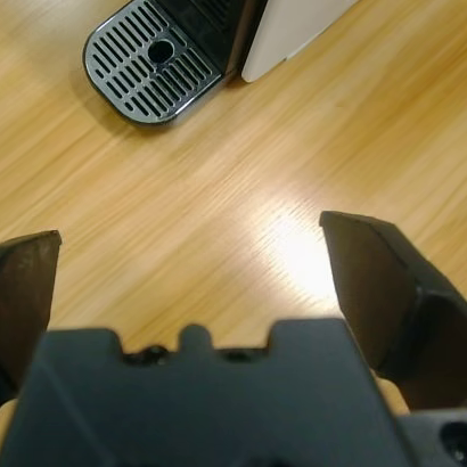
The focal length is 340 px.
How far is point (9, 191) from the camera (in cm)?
25.2
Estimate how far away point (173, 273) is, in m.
0.258
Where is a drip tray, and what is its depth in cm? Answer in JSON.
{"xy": [144, 63], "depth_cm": 24.2}
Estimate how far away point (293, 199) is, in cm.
26.8
